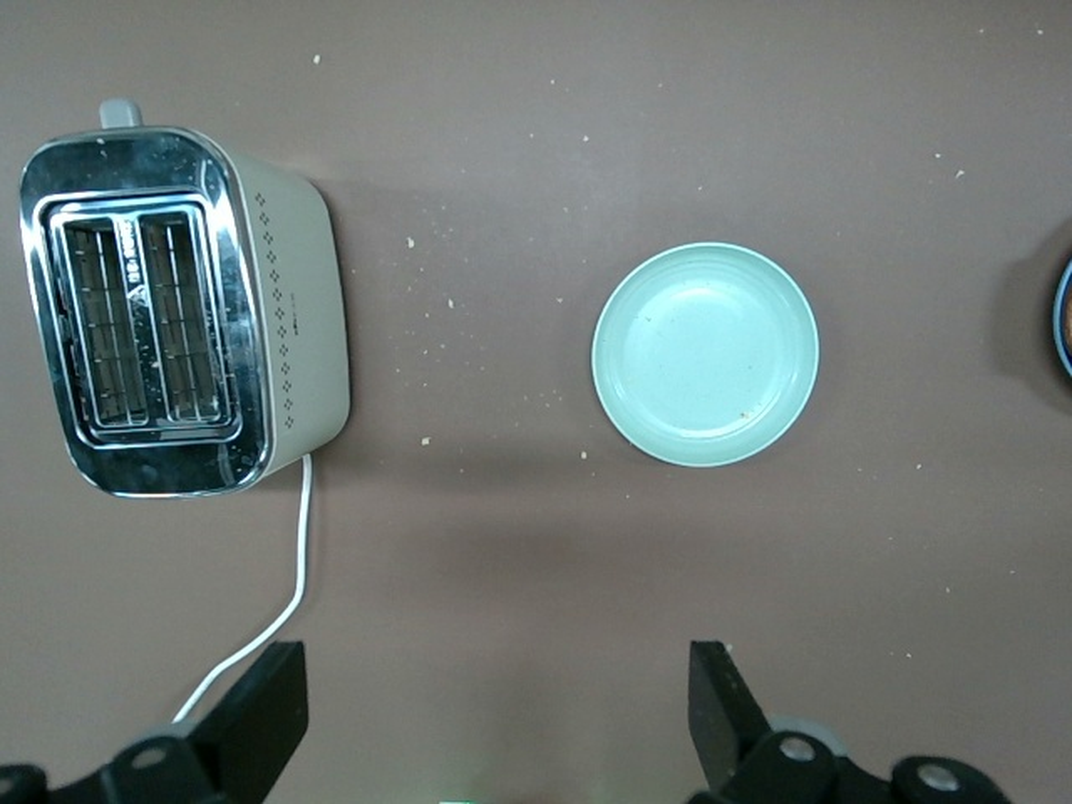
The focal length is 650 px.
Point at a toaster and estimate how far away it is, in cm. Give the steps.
Location: (185, 267)
Opposite edges: (159, 128), (220, 491)
Size in pixels = √((220 - 159)² + (491 - 128)²) = 368 px
Real size ≈ 24.0 cm
Distance from the camera = focal length × real size / size in pixels = 650 × 24.0 / 368 = 42.4 cm
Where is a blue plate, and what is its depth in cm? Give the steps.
Location: (706, 347)
Opposite edges: (593, 355), (818, 355)
Size in pixels = 818 - 593 = 225 px
Real size ≈ 19.6 cm
Distance from the camera = focal length × real size / size in pixels = 650 × 19.6 / 225 = 56.6 cm
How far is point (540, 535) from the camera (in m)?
0.630
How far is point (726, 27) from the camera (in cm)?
54.3
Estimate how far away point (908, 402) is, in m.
0.589
